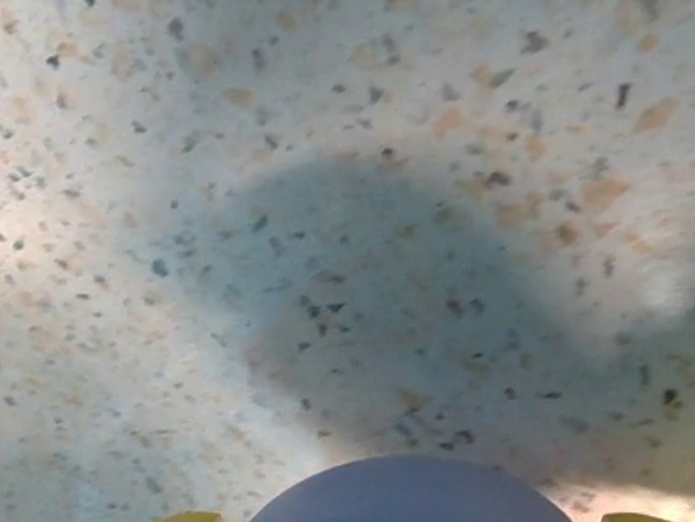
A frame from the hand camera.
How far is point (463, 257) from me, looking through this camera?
3.5 inches
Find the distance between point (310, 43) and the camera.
3.3 inches
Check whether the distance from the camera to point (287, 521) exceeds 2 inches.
Yes
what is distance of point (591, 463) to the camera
3.8 inches
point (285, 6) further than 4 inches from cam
No
